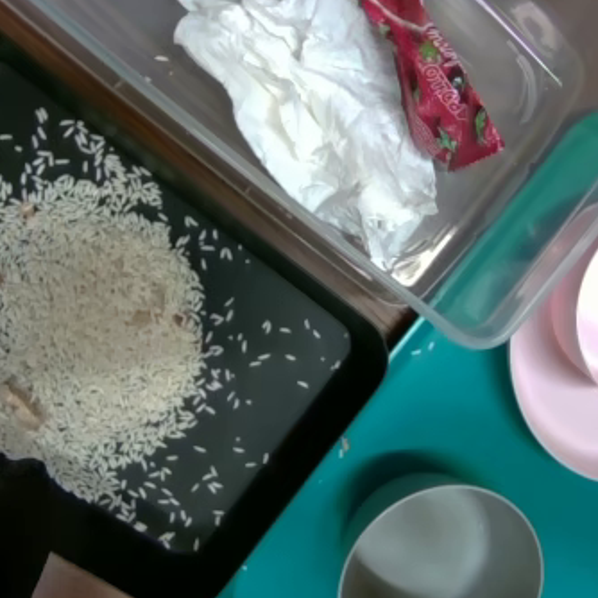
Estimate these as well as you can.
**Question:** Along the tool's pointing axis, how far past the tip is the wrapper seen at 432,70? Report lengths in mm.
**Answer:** approx. 228 millimetres

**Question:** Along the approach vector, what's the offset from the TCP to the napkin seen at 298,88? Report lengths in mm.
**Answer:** approx. 234 millimetres

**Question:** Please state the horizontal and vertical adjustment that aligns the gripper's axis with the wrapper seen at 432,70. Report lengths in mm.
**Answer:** 47 millimetres right, then 42 millimetres up

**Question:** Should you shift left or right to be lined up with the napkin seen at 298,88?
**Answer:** left

